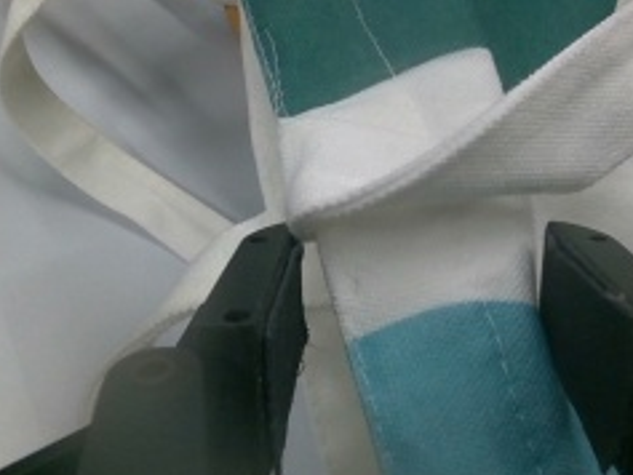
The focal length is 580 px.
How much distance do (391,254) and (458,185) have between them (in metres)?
0.016

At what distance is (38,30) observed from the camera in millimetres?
312

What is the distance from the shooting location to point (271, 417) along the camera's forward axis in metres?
0.077

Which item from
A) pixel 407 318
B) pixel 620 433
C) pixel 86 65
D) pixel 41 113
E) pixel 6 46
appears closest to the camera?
pixel 620 433

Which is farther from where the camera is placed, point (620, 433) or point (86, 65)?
point (86, 65)

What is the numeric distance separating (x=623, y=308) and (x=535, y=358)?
0.071 ft

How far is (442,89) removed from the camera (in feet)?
0.344

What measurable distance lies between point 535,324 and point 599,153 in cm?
3.0

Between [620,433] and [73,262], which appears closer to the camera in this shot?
[620,433]

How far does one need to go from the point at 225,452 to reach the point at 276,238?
0.120 ft

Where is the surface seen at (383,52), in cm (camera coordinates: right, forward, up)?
(1.3, 11.1, 3.6)

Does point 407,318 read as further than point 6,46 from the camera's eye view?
No

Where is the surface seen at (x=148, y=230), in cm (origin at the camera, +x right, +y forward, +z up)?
(-6.6, 23.7, 0.3)

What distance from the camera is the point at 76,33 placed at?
31.1 cm

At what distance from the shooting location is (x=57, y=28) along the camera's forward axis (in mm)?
313

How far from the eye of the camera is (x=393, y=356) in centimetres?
9.0

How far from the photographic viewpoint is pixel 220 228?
23.4 centimetres

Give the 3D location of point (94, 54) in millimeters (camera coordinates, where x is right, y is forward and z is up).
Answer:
(-110, 301, 92)

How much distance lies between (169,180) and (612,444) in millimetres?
211

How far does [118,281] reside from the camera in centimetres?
22.4

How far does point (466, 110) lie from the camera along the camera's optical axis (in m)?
0.101

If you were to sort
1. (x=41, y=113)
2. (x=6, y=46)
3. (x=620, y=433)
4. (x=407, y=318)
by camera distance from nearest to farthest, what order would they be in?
(x=620, y=433) → (x=407, y=318) → (x=6, y=46) → (x=41, y=113)
